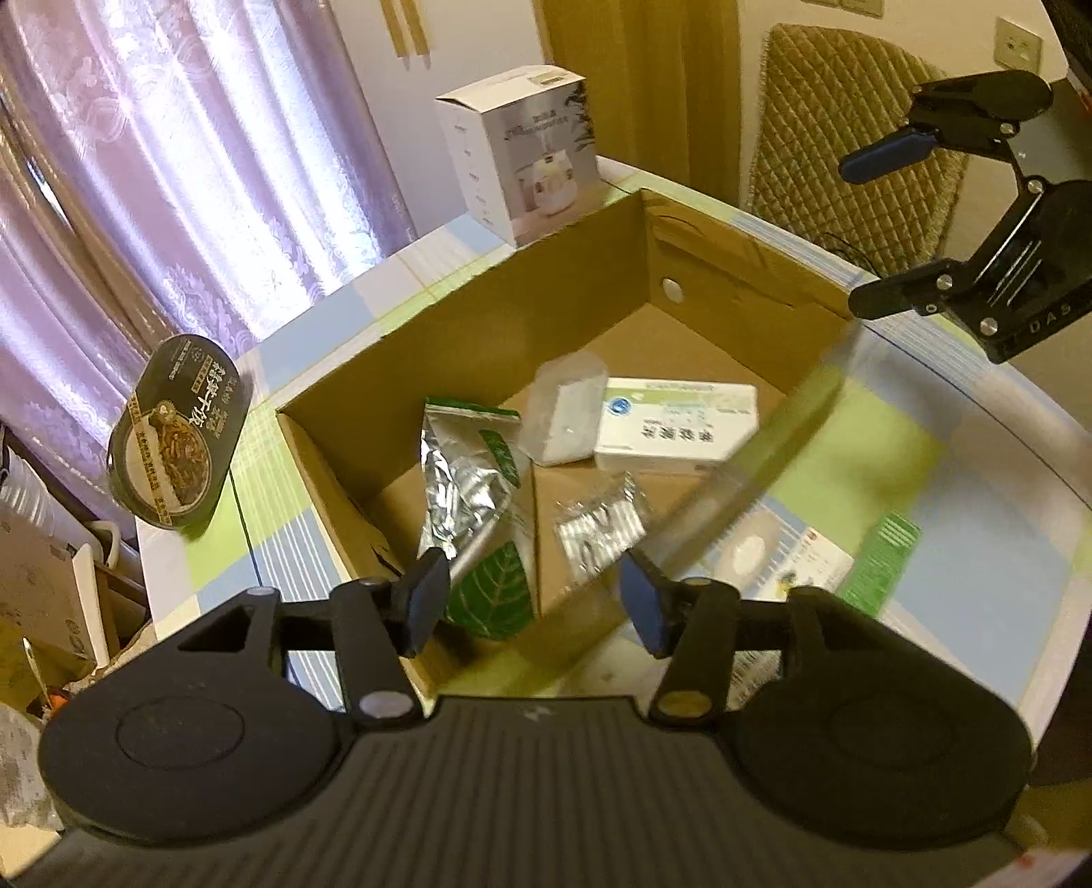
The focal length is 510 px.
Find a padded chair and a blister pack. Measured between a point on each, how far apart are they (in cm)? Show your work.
Padded chair: at (847, 137), depth ≈ 66.5 cm
Blister pack: at (601, 526), depth ≈ 34.8 cm
Gap in the image plane ≈ 77.9 cm
Depth gap = 66.5 − 34.8 = 31.7 cm
Total distance = √(gap in the image plane² + depth gap²) = √(77.9² + 31.7²) = 84.1 cm
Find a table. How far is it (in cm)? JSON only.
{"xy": [970, 492], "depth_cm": 29.7}
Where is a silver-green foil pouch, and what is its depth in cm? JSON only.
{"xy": [471, 479], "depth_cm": 33.8}
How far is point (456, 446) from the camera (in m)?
0.357
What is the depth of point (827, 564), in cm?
27.9
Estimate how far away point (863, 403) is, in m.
0.369
